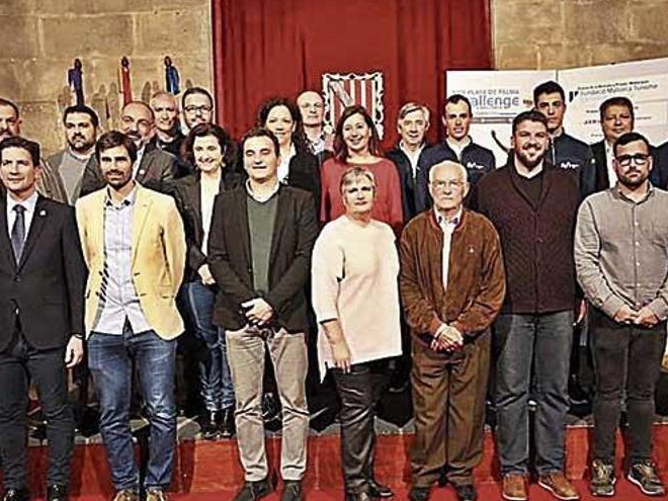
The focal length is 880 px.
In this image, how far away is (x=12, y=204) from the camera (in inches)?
142

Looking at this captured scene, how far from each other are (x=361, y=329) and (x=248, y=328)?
46 cm

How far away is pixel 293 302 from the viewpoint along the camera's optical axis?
3621 millimetres

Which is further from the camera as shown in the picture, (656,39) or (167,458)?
(656,39)

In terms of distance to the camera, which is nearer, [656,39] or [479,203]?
[479,203]

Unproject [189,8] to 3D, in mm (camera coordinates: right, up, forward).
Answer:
(-1059, 1778, 6550)

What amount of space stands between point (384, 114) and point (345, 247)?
3000 mm

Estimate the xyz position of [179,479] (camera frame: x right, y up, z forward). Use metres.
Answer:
(-0.70, -1.04, 4.05)

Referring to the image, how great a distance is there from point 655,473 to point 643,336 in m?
0.65

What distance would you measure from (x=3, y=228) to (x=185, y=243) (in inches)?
28.6

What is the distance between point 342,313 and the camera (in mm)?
3613

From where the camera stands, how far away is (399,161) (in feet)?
14.3

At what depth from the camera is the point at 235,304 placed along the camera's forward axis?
360 centimetres

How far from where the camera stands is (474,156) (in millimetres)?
4398

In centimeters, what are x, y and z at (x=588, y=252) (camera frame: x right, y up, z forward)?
(106, -1, 364)

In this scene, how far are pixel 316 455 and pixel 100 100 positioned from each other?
3.68 m

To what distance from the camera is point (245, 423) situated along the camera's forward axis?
145 inches

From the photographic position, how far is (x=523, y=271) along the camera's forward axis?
3656 millimetres

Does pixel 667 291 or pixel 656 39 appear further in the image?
pixel 656 39

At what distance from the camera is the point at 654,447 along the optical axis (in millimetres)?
4093

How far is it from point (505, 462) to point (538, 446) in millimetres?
161
